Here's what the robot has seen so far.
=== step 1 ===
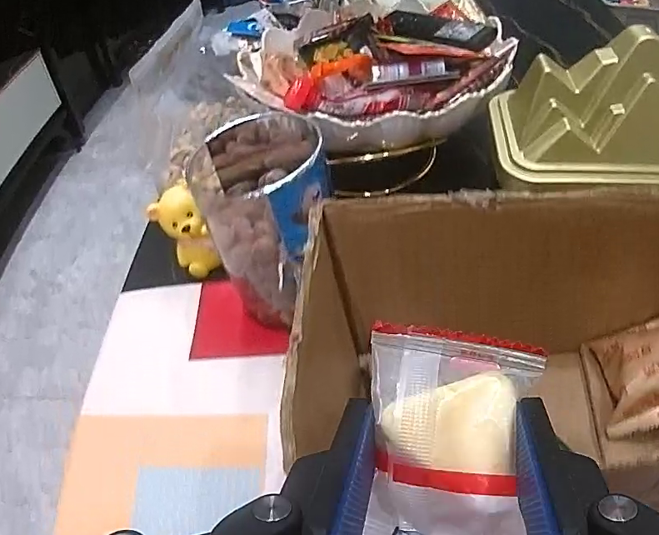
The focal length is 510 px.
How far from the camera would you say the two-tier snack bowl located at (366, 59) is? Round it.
44 centimeters

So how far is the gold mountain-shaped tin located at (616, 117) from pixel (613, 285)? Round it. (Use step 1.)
12 centimeters

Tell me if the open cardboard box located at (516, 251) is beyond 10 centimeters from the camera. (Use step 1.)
yes

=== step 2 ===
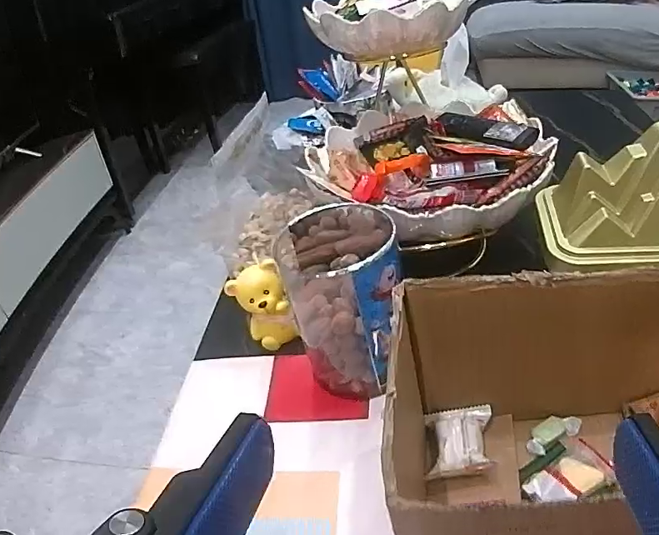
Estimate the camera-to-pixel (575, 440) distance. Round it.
34 centimeters

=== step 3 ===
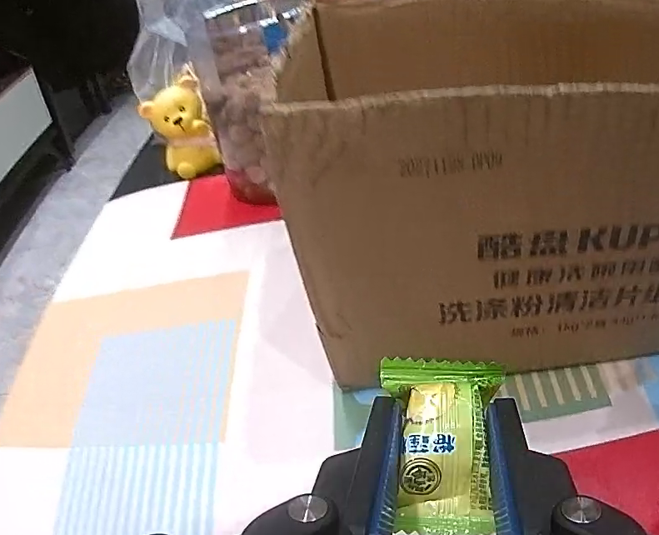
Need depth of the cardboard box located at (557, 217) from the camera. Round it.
17 centimeters

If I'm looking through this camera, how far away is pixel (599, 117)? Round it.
14 centimeters

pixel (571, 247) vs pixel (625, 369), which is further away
pixel (625, 369)

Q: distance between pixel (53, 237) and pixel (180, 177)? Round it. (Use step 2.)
80 centimeters

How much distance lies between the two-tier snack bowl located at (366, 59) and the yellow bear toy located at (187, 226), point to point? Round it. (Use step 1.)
22 centimeters

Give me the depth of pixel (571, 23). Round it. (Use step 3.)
25 centimeters

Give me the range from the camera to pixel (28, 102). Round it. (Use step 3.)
138 centimeters

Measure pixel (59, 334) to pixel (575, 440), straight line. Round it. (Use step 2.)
144 centimeters

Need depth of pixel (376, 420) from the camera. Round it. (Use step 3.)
11 centimeters

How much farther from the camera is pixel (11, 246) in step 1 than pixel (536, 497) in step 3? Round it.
126 centimeters

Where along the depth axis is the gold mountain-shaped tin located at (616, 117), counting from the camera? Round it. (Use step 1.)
31 centimeters

